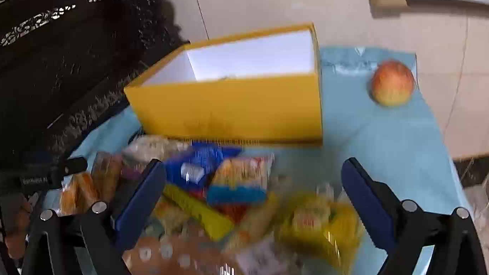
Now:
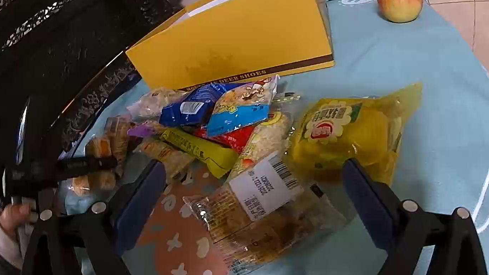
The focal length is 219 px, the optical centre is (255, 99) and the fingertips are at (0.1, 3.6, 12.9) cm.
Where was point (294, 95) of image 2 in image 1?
[286, 180]
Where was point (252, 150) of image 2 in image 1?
[249, 225]
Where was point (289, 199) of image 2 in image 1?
[278, 271]
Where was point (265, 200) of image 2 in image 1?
[261, 270]
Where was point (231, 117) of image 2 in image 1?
[230, 194]
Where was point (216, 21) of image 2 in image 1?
[223, 92]
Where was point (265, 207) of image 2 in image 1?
out of view
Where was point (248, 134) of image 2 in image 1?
[244, 209]
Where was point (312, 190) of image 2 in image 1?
[295, 262]
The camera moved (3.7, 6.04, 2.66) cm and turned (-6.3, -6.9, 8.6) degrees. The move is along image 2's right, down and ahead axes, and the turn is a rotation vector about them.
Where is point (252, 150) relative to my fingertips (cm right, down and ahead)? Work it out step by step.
In image 1: (249, 225)
Lens distortion: too large to triangulate
Estimated depth ≈ 17.7 cm
Right of the camera = (x − centre x) × depth / focal length = (252 − 255) × 17.7 / 219 = -0.2 cm
Down from the camera = (y − centre y) × depth / focal length = (150 − 99) × 17.7 / 219 = 4.1 cm
From the fingertips = (right, down, depth) − fingertips = (-0.2, 4.1, 17.7) − (0.1, 3.6, 12.9) = (-0.3, 0.5, 4.8) cm
If I closed now, would that point be between the fingertips? no
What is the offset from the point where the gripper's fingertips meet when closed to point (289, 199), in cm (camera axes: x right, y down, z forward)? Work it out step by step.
In image 1: (278, 271)
Lens distortion: too large to triangulate
Estimated depth ≈ 12.4 cm
Right of the camera ≈ 2.1 cm
Down from the camera ≈ 6.2 cm
From the fingertips = (right, down, depth) − fingertips = (2.1, 6.2, 12.4) − (0.1, 3.6, 12.9) = (2.0, 2.6, -0.5) cm
If I closed now, would that point be between the fingertips? no
